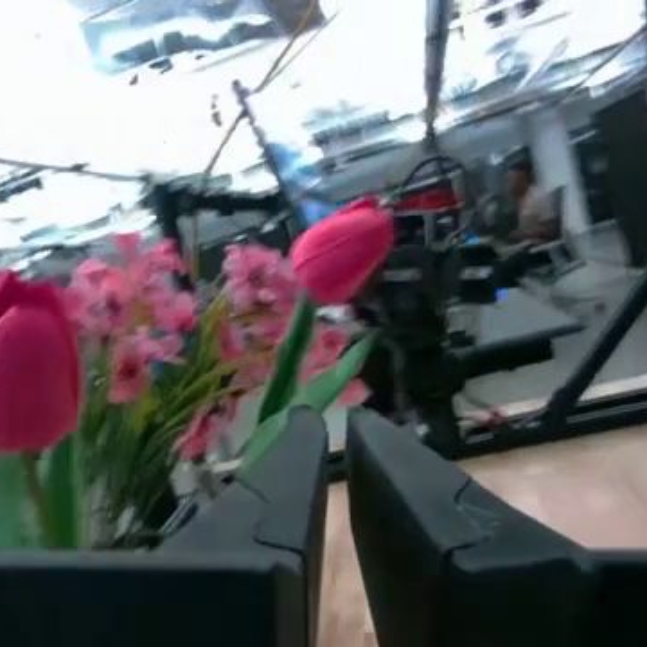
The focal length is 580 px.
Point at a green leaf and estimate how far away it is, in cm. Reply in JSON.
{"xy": [288, 360], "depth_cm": 23.9}
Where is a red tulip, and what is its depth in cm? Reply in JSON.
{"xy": [4, 405], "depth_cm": 14.1}
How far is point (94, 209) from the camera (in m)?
4.765
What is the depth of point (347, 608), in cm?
51.8
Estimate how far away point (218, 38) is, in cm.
427.8
